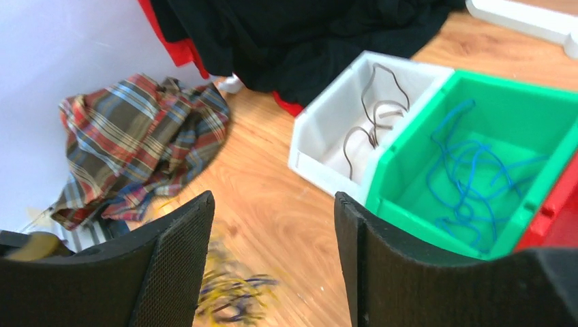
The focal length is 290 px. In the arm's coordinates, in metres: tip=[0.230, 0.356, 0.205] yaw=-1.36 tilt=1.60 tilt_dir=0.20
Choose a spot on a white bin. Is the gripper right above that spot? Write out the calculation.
White bin: at (334, 114)
Going straight down, the gripper lands at: (350, 306)
Gap right in the image ~ 0.021 m, ignoring height (the point only appears left of the landing spot because of the viewpoint)
Gap up in the image ~ 0.219 m
Image right, in the arm's axes = (cos(yaw), sin(yaw)) = (cos(-1.36), sin(-1.36)) = (0.209, -0.978)
Image up, in the arm's axes = (-sin(yaw), cos(yaw)) = (0.978, 0.209)
Move = gap right * image right + gap up * image up = 0.021 * (0.209, -0.978) + 0.219 * (0.978, 0.209) = (0.219, 0.025) m
New position = tip + move = (0.230, 0.356) + (0.219, 0.025) = (0.449, 0.381) m
Distance to move = sqrt(0.219**2 + 0.025**2) = 0.220 m
Lined up (within 0.02 m)? 0.220 >= 0.02, so no
